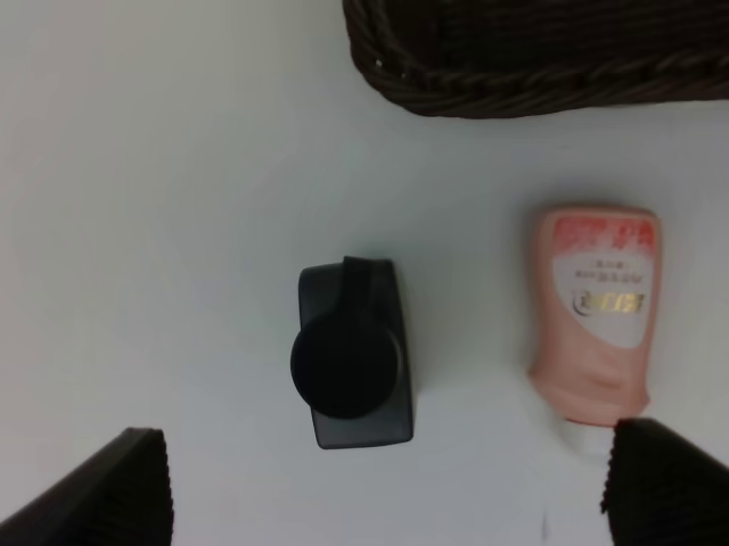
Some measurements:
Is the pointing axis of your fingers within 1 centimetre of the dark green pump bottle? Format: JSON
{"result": false}
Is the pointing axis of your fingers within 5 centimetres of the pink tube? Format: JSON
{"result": false}
